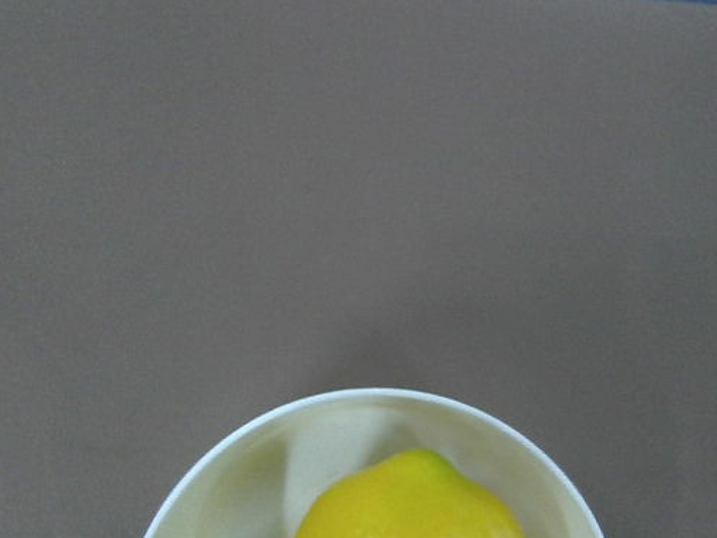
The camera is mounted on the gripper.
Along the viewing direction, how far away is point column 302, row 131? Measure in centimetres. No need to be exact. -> 21
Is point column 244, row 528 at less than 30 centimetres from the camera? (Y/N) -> Y.
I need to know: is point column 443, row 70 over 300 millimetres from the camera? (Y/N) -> N.
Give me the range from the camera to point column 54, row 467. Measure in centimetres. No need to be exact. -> 20
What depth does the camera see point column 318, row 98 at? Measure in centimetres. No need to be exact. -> 21
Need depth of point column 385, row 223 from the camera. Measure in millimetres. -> 211
